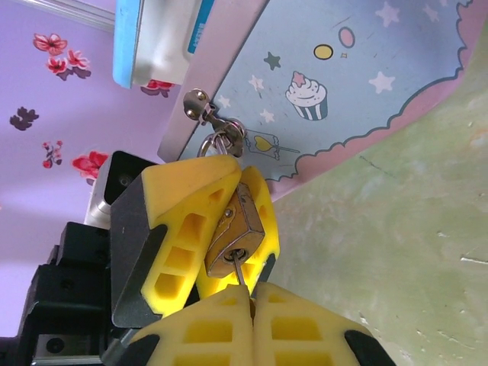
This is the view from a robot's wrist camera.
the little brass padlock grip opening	1.7 centimetres
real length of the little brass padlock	3.2 centimetres
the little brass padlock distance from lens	10.4 centimetres
